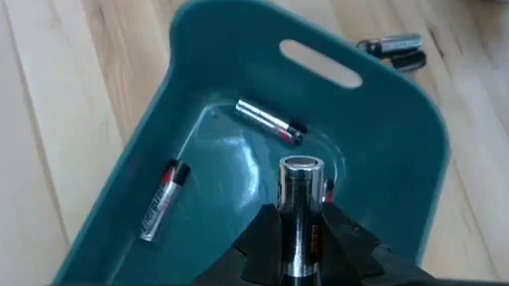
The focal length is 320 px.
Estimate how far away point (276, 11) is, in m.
0.15
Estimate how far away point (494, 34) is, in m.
0.28
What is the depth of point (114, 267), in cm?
18.7
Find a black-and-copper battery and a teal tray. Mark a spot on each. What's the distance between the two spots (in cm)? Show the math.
Black-and-copper battery: pixel (176, 172), depth ≈ 19.2 cm
Teal tray: pixel (378, 139), depth ≈ 19.2 cm
Gap across the image ≈ 12.1 cm
Depth gap = 19.2 − 19.2 = 0.0 cm
Distance = √(gap across the image² + depth gap²) = √(12.1² + 0.0²) = 12.1 cm
